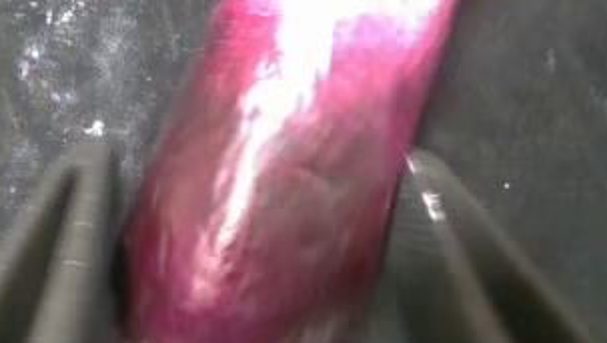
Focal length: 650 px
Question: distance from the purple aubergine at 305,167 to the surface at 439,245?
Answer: 2.2 centimeters

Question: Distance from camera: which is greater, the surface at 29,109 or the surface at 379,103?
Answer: The surface at 29,109

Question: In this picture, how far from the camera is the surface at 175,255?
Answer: 9.6 centimeters

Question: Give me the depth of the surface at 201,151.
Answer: 9.7 centimeters

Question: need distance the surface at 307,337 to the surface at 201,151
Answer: 3.4 centimeters

